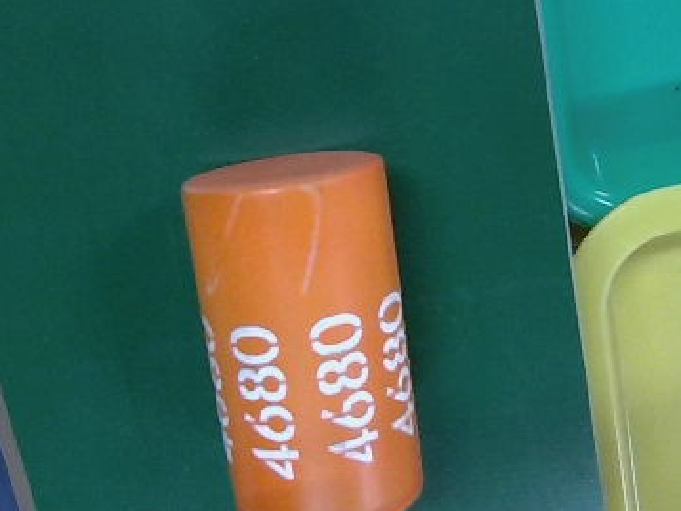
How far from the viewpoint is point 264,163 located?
0.210 m

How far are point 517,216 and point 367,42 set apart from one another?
0.189 ft

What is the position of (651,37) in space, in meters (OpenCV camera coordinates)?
(0.100, -0.070, 0.279)

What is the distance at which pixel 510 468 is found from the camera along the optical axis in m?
0.240

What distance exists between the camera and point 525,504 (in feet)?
0.798

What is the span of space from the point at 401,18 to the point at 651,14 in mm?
111

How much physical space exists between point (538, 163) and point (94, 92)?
0.109 metres

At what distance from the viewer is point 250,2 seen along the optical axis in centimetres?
20.7

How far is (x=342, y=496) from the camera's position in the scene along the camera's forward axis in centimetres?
19.4

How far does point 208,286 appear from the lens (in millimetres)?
189

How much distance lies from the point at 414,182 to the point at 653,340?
0.437 ft

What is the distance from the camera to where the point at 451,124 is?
21.6cm

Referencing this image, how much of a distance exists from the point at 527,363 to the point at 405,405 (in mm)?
44

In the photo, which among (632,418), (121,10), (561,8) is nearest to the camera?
(121,10)

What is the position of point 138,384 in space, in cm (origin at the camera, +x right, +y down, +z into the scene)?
(-5.1, 3.3, 23.0)

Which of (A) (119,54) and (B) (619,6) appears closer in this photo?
(A) (119,54)

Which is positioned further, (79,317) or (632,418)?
(632,418)

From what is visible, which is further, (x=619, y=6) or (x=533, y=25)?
(x=619, y=6)

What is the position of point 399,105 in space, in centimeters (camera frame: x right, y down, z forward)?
(1.4, -3.6, 21.4)

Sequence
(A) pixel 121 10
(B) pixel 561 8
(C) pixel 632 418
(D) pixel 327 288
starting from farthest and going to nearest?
(C) pixel 632 418 > (B) pixel 561 8 > (A) pixel 121 10 > (D) pixel 327 288

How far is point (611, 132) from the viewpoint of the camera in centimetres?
28.6

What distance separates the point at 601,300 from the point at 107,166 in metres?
0.152

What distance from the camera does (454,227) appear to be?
22.3cm
